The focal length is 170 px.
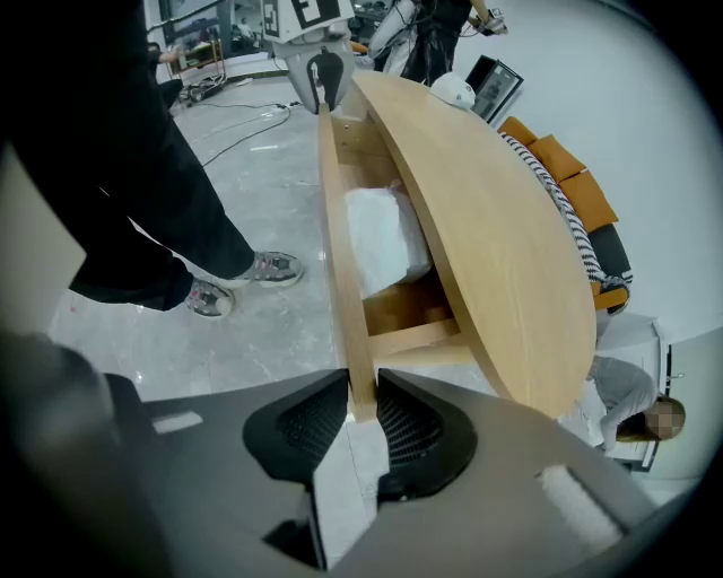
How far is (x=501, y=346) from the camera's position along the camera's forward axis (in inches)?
3.87

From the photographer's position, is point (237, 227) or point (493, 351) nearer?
point (493, 351)

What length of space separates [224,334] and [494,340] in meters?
0.610

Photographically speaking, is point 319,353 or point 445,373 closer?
point 319,353

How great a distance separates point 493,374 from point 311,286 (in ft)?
1.640

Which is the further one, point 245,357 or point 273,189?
point 273,189

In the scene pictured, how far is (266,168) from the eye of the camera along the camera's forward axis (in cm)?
63.3

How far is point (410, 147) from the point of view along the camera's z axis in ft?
0.495

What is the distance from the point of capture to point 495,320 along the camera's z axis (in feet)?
0.339

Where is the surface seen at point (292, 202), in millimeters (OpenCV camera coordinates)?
(-281, -333, 601)

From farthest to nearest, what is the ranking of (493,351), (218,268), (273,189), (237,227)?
(273,189), (237,227), (218,268), (493,351)

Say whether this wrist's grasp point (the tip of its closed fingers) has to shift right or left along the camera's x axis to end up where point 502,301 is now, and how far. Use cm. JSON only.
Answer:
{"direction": "right", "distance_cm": 11.4}

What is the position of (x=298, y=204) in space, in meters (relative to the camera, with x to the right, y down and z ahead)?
(-0.252, -0.322, 0.603)

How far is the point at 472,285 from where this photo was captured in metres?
0.108

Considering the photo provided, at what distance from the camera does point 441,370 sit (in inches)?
21.08

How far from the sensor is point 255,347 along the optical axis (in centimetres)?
43.2

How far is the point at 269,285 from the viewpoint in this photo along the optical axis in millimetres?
486

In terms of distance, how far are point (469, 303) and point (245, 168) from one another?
38.97 inches

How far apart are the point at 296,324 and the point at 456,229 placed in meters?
0.474

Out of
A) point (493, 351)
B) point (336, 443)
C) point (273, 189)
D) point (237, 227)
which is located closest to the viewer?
point (493, 351)

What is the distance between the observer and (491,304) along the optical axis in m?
0.107

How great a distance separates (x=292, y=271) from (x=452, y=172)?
458 mm

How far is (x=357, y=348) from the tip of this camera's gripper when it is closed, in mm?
16

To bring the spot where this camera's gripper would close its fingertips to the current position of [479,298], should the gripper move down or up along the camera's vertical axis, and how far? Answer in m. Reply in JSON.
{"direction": "up", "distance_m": 0.045}

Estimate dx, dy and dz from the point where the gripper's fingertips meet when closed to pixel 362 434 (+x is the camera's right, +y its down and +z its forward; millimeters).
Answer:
(2, 387, 312)

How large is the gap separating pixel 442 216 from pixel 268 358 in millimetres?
524

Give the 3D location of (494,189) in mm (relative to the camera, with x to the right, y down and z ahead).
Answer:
(164, -124, 166)
